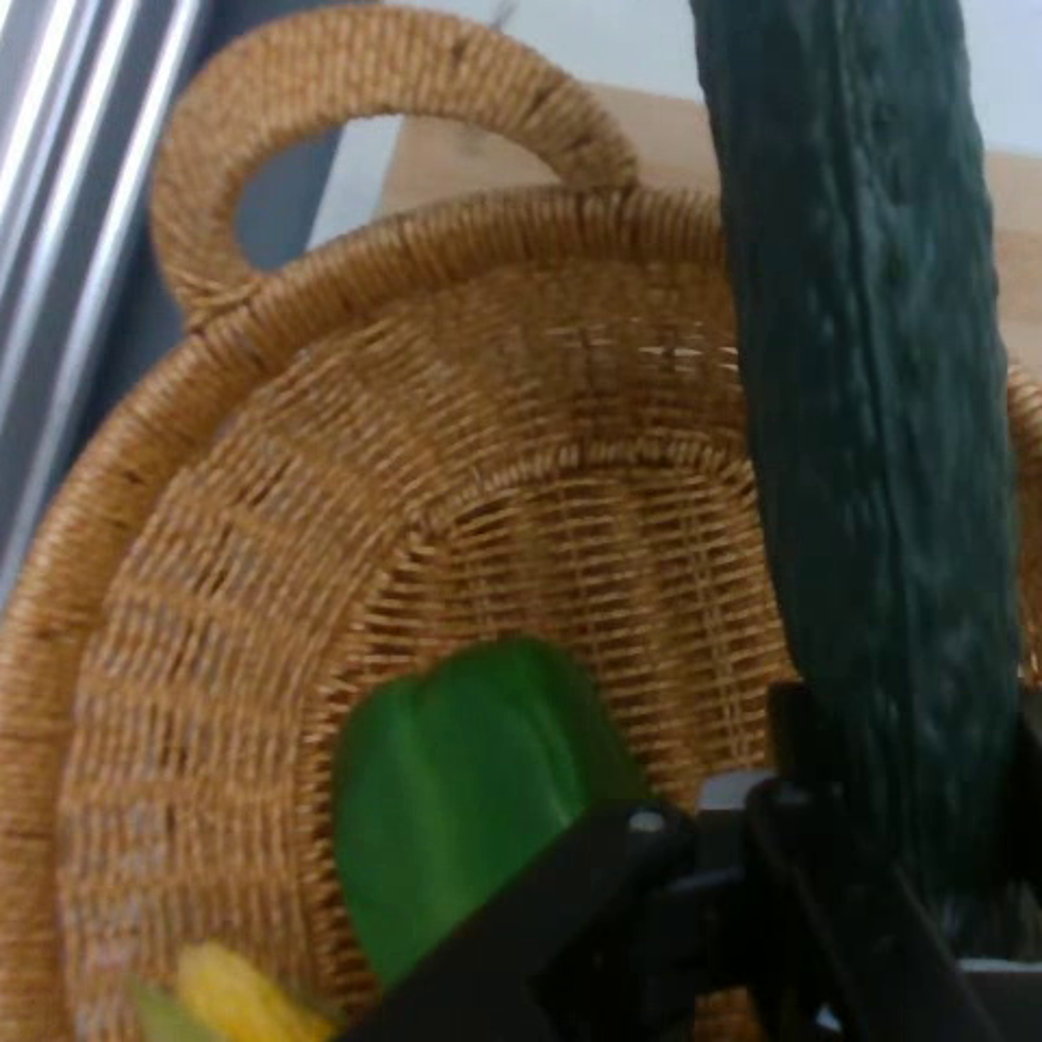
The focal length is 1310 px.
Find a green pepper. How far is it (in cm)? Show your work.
Position in the image: (461, 793)
Edge pixels: (336, 871), (594, 684)
Apparent span = √((594 - 336)² + (871 - 684)²) = 319 px
Actual span ≈ 7.0 cm
Distance = focal length · actual span / apparent span = 1310 · 7.0 / 319 = 28.7 cm
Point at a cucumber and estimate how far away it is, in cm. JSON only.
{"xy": [880, 435], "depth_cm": 14.6}
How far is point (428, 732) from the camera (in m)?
0.286
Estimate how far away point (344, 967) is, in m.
0.326
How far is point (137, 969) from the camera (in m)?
0.300
